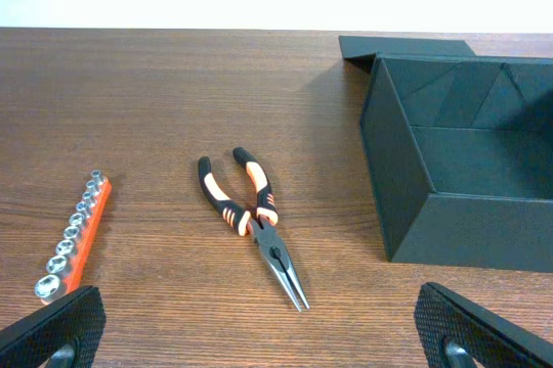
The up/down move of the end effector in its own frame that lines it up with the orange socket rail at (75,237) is 7.4 centimeters down.
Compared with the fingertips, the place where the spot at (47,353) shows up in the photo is lower.
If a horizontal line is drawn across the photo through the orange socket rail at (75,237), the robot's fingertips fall below it.
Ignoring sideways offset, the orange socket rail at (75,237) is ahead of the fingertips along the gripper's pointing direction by 13.5 centimeters.
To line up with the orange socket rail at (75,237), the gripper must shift left.
